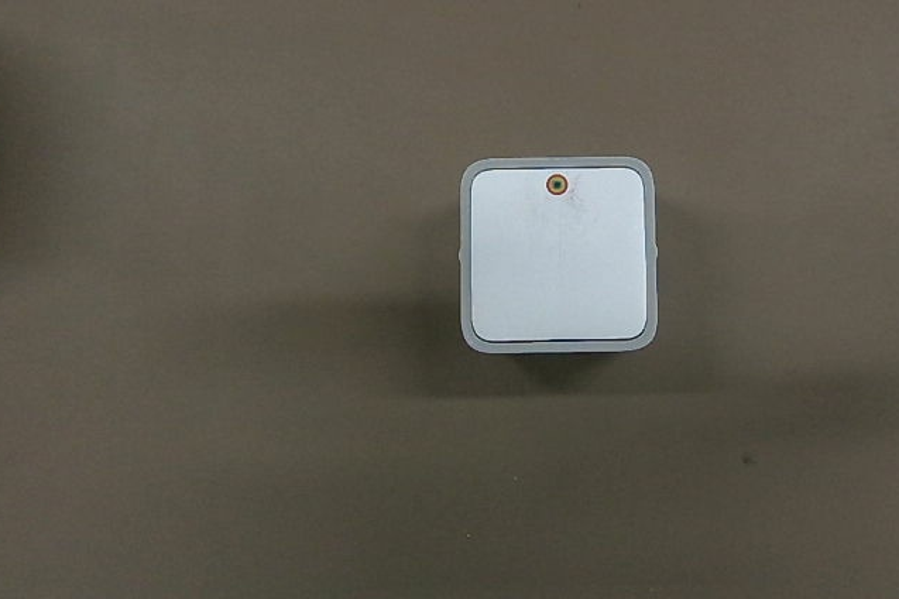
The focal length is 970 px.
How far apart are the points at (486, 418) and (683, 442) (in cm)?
17.3
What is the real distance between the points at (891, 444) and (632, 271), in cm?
30.0
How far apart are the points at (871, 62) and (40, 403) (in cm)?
79.4
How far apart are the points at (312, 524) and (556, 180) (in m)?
0.372
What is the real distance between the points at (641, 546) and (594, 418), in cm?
11.4
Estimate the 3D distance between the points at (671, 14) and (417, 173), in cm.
27.1
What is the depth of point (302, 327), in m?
0.849
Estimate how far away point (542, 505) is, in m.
0.836
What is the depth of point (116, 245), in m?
0.851
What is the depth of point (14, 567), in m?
0.815
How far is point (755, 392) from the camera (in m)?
0.843
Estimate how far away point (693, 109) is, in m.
0.873
